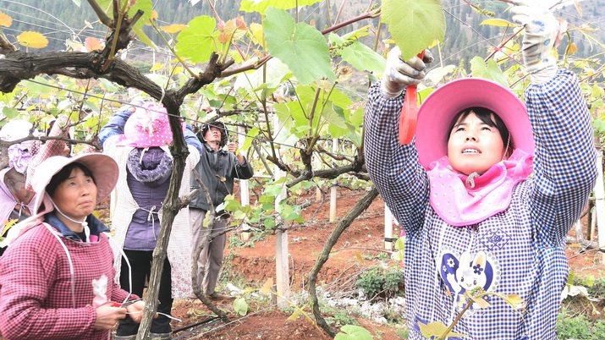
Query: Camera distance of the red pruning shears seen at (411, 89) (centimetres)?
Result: Around 169.7cm
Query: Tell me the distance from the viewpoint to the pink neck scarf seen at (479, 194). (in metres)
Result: Around 1.917m
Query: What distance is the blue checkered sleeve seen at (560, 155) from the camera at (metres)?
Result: Around 1.766m
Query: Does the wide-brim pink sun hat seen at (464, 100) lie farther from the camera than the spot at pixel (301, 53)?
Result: Yes
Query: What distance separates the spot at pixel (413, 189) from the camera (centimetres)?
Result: Around 197.3cm
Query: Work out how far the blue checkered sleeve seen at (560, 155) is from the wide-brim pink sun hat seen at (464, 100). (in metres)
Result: Around 0.356m
